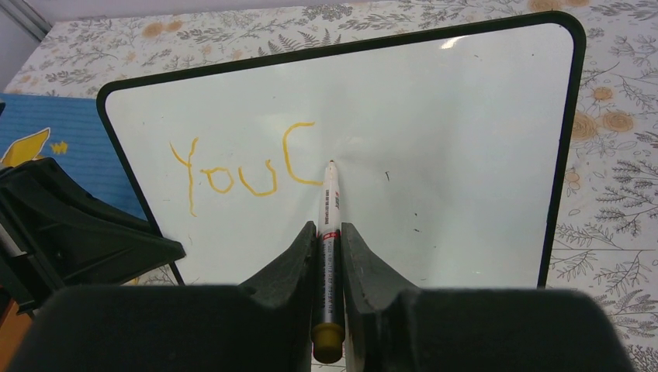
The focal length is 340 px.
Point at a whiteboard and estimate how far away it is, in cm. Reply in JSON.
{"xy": [432, 108], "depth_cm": 20.9}
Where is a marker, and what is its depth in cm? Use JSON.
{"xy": [327, 318], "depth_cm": 9.3}
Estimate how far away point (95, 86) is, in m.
0.532
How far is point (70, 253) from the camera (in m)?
0.244
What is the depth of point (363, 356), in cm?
6.0
